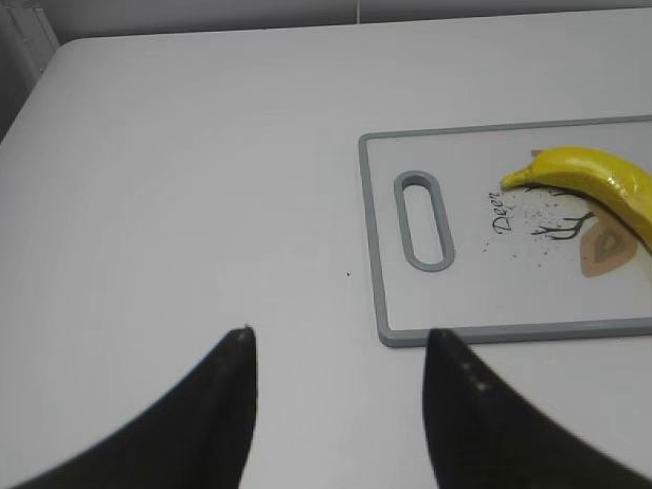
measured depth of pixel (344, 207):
46 centimeters
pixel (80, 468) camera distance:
7 centimeters
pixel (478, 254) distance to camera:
42 centimeters
